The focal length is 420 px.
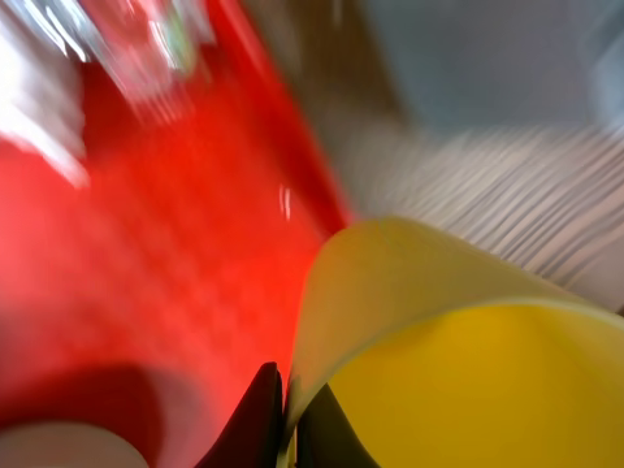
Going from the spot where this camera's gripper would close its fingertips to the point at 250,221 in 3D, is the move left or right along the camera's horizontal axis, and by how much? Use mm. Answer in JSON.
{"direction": "left", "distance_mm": 24}

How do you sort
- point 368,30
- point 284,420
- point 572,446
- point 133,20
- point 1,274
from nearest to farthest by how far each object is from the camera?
point 284,420 < point 572,446 < point 133,20 < point 1,274 < point 368,30

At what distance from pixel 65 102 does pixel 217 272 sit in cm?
9.6

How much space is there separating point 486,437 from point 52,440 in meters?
0.178

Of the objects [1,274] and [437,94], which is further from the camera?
[437,94]

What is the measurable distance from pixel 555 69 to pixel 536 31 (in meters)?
0.025

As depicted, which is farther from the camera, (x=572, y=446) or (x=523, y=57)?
(x=523, y=57)

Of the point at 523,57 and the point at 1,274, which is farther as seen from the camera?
the point at 523,57

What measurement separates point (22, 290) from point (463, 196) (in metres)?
0.228

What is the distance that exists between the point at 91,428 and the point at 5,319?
0.215 feet

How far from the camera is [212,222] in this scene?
0.634ft

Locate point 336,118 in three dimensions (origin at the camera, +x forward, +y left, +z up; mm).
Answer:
(207, -12, 56)

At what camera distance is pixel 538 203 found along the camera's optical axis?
275 mm

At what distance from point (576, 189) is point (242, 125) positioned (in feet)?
0.750

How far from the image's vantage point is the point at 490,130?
0.802 ft

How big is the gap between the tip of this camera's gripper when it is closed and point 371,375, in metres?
0.055

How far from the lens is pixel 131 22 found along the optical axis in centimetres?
14.0

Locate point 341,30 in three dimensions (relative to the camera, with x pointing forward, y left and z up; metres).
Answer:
(0.198, -0.014, 0.095)

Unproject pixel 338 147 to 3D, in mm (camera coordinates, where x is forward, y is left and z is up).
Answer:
(211, -13, 43)

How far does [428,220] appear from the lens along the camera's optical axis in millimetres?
244

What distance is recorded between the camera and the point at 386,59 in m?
0.210

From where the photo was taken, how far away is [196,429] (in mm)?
214

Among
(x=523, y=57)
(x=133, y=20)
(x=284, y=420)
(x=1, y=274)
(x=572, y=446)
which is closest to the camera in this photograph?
(x=284, y=420)

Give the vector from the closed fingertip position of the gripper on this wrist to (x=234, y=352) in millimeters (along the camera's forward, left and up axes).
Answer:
(118, 34, -27)

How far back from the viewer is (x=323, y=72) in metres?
0.199

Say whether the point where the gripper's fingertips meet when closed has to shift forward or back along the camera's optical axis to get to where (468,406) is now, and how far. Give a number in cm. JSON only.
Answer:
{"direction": "forward", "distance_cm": 3.7}

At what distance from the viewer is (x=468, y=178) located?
9.77 inches
